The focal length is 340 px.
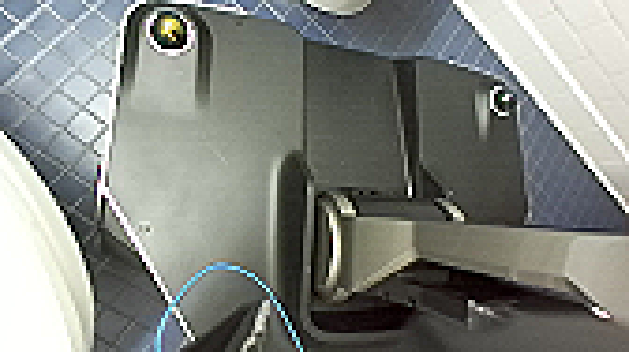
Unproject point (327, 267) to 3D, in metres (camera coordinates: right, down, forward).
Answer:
(0.019, 0.089, 0.359)

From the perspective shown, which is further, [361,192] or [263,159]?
[361,192]

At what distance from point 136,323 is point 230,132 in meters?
0.444

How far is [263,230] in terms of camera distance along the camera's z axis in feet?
1.338

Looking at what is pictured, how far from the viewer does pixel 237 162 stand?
411 mm

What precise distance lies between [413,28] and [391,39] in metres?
0.084

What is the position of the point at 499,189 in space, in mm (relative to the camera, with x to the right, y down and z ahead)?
(315, 7, 553)

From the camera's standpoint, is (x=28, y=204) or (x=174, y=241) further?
(x=174, y=241)

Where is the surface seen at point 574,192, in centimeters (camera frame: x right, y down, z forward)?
(89.1, 2.6, 111.6)

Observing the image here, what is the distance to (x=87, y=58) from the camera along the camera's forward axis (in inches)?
24.35

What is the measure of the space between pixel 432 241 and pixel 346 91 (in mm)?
338

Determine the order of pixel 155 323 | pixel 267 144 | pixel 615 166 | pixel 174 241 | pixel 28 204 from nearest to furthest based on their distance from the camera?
pixel 28 204 → pixel 174 241 → pixel 267 144 → pixel 155 323 → pixel 615 166

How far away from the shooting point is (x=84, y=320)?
0.850 feet

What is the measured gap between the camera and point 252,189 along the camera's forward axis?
41.2 centimetres

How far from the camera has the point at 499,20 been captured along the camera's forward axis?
930 millimetres

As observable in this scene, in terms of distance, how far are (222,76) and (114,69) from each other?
1.135ft

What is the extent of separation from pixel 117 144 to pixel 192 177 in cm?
8.6

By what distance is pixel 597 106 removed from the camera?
3.166 feet

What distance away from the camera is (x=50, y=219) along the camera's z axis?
255mm

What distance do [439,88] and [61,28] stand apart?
2.228 ft

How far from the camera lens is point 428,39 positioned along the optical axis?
909 mm

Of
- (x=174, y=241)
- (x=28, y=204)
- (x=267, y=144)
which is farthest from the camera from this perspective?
(x=267, y=144)

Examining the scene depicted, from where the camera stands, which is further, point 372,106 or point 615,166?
point 615,166
